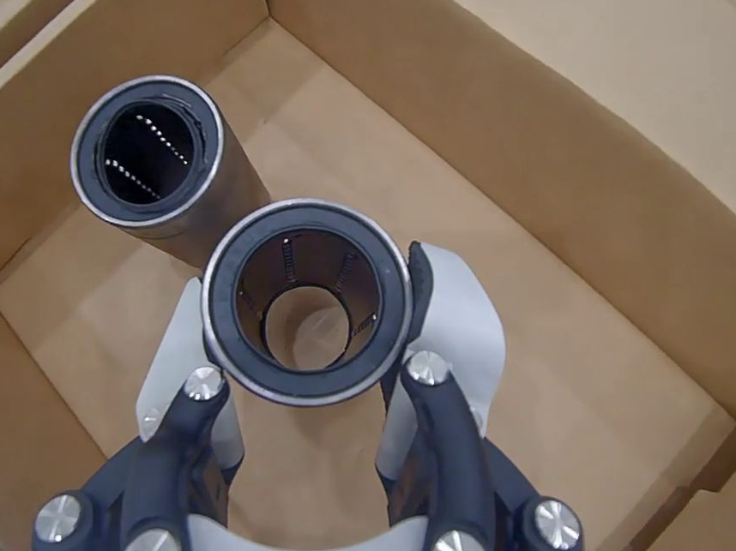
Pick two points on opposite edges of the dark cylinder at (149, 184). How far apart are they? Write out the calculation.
Physical size ≈ 4.8 cm
Opposite edges: (111, 223), (220, 113)
Size in pixels = √((220 - 111)² + (223 - 113)²) = 155 px
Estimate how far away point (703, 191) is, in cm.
10.9
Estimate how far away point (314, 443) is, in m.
0.171
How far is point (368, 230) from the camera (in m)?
0.109
